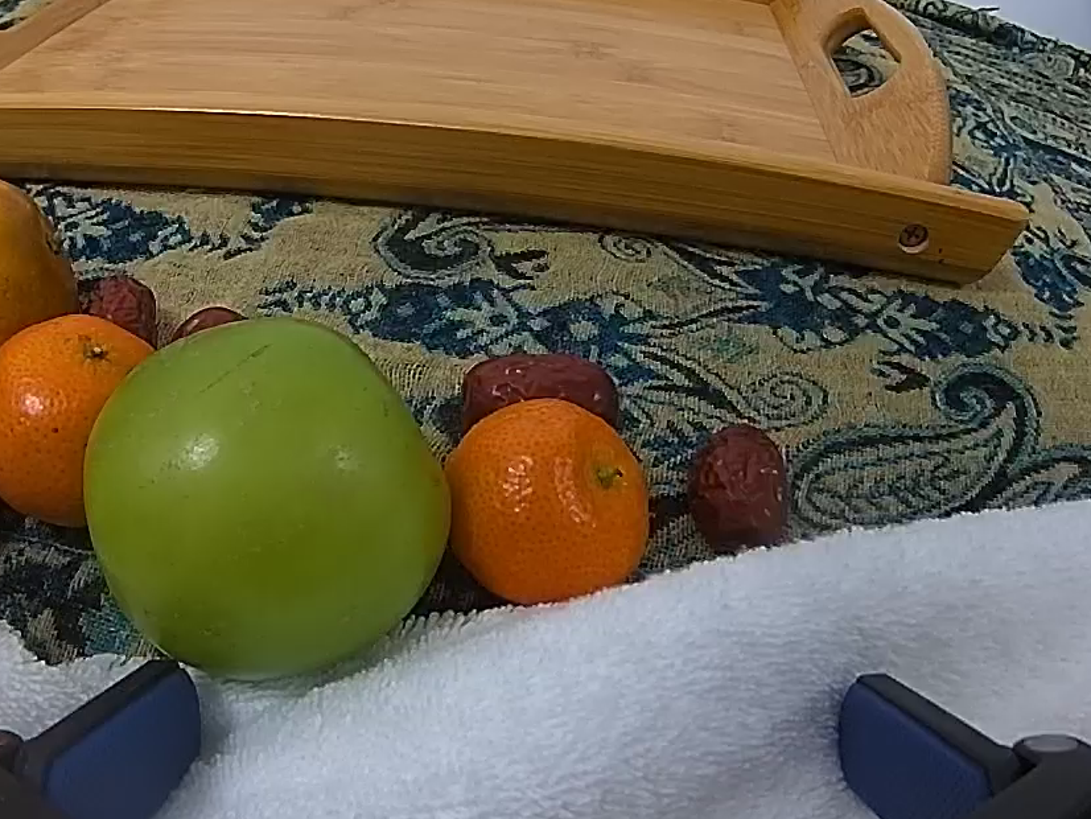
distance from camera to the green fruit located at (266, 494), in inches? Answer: 5.3 inches
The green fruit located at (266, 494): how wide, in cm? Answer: 5.4 centimeters
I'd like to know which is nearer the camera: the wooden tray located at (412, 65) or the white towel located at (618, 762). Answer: The white towel
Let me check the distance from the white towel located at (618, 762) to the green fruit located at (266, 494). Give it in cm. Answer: 6.2 centimeters
